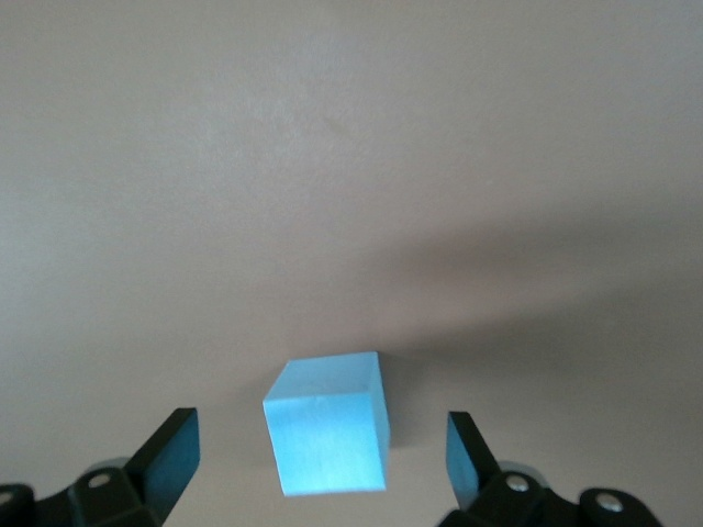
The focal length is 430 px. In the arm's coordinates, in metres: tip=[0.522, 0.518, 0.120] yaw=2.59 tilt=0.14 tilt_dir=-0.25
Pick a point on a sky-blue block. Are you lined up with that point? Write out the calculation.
Sky-blue block: at (327, 423)
Where the gripper would land: (361, 327)
Gap right in the image ≈ -0.010 m
Gap up in the image ≈ -0.030 m
Image right, in the arm's axes = (cos(yaw), sin(yaw)) = (cos(2.59), sin(2.59)) = (-0.852, 0.524)
Image up, in the arm's axes = (-sin(yaw), cos(yaw)) = (-0.524, -0.852)
Move = gap right × image right + gap up × image up = -0.010 × (-0.852, 0.524) + (-0.030) × (-0.524, -0.852) = (0.024, 0.020) m
New position = tip + move = (0.522, 0.518) + (0.024, 0.020) = (0.546, 0.538) m
Length of the move = √(0.024² + 0.020²) = 0.031 m
Lined up (within 0.02 m)? 0.031 ≥ 0.02, so no
